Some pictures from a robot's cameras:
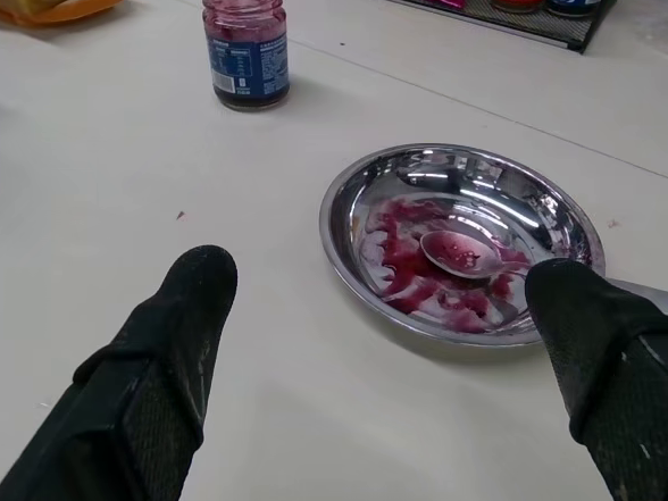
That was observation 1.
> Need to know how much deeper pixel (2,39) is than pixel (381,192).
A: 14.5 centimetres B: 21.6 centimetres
A
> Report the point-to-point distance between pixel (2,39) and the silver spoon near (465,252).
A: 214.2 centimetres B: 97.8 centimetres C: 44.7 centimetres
C
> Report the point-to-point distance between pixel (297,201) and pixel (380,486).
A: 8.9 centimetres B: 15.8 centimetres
B
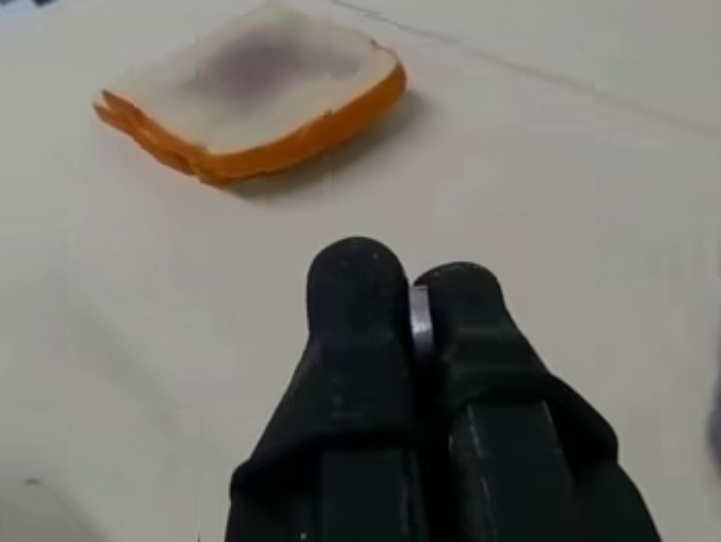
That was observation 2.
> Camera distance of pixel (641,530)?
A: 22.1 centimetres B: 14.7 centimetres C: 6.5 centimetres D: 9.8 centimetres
C
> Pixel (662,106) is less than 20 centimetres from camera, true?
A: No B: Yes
A
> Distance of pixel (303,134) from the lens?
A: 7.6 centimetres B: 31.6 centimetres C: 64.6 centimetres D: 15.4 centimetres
B
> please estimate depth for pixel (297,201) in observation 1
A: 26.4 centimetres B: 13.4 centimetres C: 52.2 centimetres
A
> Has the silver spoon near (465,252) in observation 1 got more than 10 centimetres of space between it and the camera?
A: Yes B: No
A
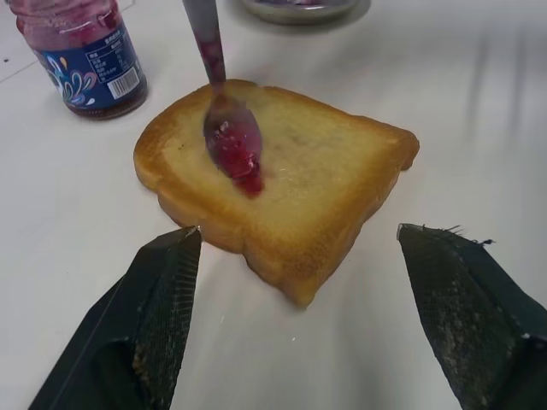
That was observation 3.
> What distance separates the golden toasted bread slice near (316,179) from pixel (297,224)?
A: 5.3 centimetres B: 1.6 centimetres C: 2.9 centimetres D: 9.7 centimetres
C
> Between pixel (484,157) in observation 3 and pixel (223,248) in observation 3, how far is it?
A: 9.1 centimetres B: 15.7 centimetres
B
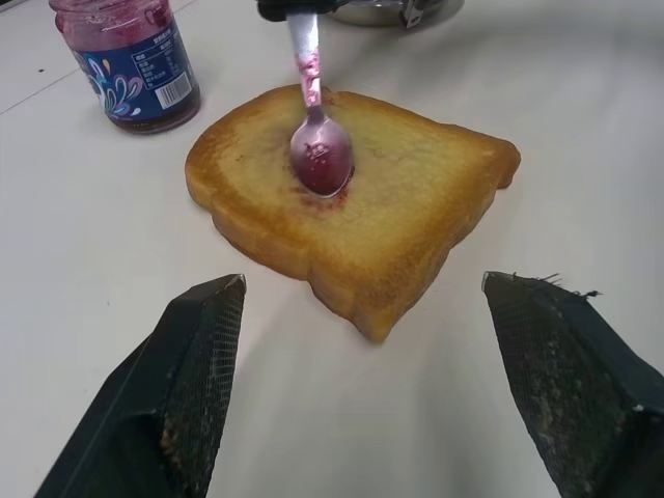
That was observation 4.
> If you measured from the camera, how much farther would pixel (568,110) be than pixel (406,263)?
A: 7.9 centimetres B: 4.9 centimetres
A
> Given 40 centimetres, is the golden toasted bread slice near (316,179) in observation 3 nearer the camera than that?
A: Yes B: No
A
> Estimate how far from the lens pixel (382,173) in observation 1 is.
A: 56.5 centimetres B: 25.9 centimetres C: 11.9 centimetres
B
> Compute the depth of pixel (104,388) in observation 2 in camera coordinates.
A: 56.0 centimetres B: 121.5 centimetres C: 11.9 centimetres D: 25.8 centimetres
D
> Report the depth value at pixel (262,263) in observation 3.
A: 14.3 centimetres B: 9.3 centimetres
A
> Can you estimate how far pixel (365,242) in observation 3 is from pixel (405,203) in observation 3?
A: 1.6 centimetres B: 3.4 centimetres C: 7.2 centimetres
B
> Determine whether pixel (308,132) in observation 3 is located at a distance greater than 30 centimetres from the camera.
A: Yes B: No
B
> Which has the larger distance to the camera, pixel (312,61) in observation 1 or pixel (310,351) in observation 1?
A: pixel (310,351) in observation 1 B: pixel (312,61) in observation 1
B
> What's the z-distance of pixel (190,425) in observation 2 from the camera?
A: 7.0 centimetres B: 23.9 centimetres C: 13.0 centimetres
B
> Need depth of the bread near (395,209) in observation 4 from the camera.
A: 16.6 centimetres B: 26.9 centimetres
A
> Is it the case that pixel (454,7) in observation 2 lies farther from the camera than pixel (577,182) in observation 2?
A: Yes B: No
A
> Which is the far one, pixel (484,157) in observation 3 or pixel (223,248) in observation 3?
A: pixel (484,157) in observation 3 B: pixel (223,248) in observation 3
A
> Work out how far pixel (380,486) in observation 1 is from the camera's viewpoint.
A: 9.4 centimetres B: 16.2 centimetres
B
